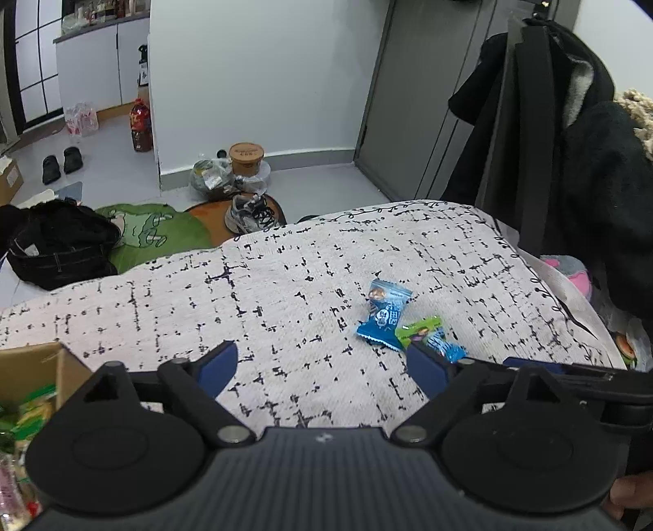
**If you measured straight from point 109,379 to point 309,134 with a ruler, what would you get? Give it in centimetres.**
~135.4cm

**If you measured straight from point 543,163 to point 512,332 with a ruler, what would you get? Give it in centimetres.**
~21.2cm

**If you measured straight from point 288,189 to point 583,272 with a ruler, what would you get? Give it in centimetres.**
~111.6cm

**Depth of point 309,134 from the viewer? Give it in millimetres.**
Somewhere near 1261mm.

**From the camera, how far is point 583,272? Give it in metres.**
The depth is 0.294m.

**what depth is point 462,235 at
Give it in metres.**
0.365m, roughly.

